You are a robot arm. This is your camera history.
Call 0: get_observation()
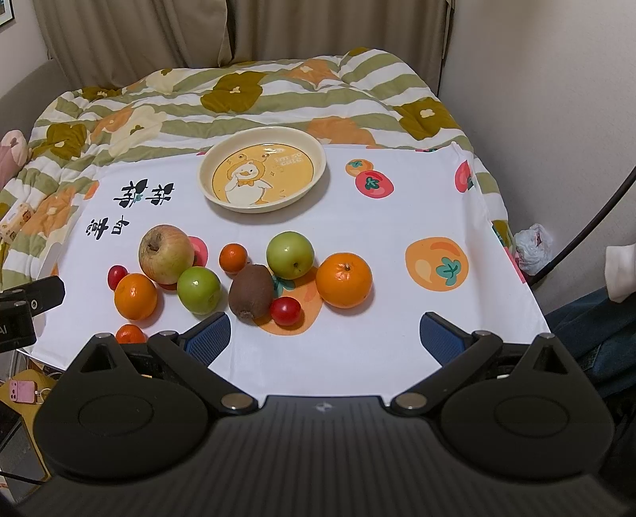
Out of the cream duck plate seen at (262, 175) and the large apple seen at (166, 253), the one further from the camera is the cream duck plate.
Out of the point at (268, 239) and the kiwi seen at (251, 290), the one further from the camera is the point at (268, 239).
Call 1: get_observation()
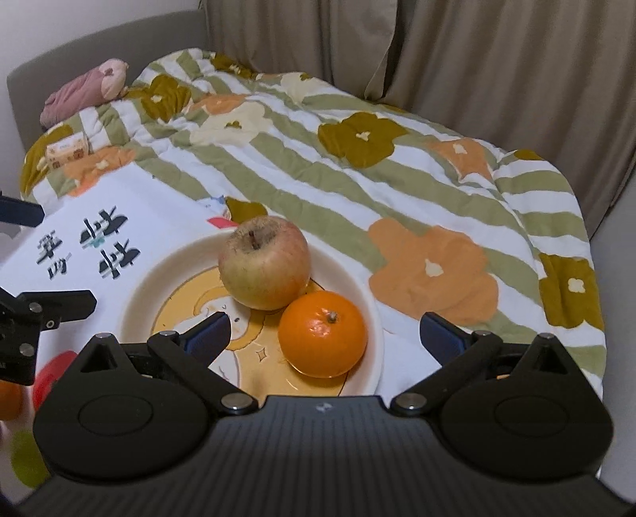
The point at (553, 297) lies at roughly 18.9 inches from the camera.
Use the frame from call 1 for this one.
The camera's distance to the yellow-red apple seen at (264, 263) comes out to 7.8 inches.
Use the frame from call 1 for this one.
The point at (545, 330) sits 16.7 inches from the camera.
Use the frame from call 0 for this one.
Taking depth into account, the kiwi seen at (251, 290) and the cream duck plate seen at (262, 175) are 8.4 inches apart.
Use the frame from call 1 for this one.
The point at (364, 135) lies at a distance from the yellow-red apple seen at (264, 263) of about 27.6 inches.
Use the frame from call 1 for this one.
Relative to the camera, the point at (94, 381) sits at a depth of 2.0 inches.
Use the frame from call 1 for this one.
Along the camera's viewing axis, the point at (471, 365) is 2.7 inches out.
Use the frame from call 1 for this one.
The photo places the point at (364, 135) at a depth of 31.5 inches.
